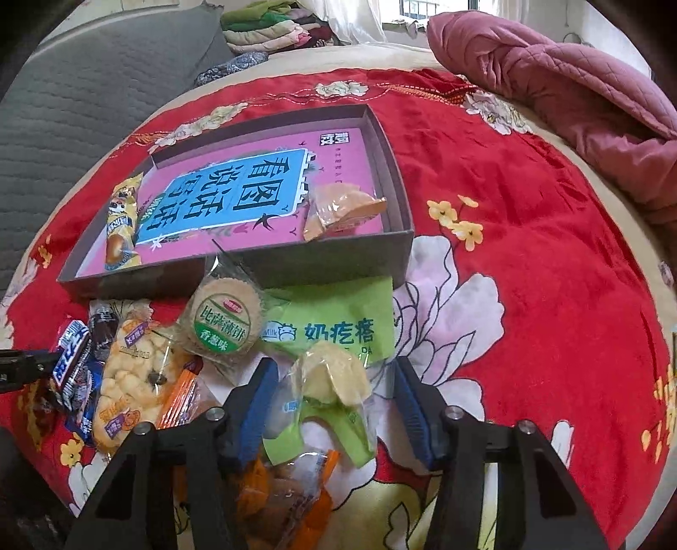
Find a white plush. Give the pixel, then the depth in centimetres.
I can't answer that: there isn't a white plush in the photo.
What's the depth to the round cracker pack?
Maybe 10.2 centimeters.
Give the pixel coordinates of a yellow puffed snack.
(127,372)
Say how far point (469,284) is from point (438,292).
That's roughly 1.9 centimeters.
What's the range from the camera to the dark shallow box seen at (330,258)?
Its depth is about 12.0 centimeters.
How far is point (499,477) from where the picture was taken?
Around 5.8 centimeters.
